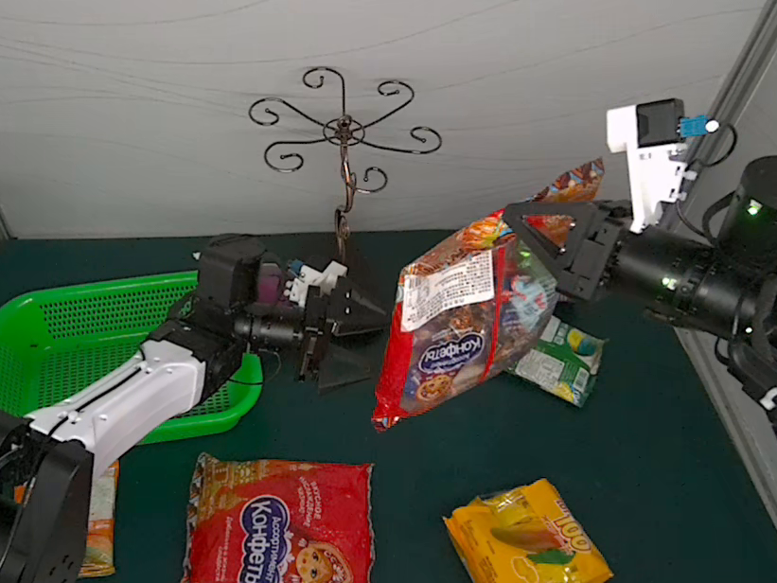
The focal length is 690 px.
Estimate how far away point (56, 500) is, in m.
0.472
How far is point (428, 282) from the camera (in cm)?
58.5
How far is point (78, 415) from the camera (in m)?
0.522
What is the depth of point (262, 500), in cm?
86.8
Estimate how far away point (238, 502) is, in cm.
86.9
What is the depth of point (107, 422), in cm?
53.5
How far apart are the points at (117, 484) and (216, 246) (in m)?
0.406
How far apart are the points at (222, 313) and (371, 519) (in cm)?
36.6
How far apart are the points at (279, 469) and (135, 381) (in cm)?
36.8
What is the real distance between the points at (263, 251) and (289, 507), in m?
0.346
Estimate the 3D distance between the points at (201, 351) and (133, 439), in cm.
11.8
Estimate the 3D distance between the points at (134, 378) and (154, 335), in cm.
8.4
